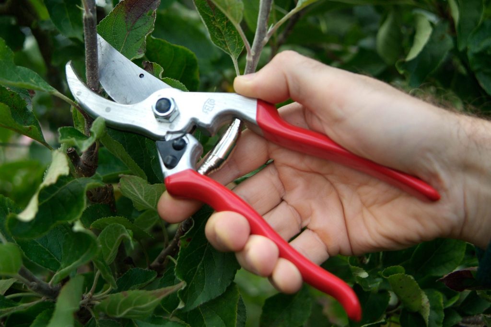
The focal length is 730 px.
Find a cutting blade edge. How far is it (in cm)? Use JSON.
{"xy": [124, 76], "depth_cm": 40.8}
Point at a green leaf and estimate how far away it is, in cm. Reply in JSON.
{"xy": [202, 266], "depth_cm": 39.8}
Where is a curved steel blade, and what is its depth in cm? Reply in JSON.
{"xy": [117, 109], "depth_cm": 39.1}
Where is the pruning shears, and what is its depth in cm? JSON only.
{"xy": [207, 116], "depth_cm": 40.3}
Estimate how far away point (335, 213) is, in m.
0.444
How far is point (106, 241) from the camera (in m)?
0.367
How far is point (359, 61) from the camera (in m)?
0.579
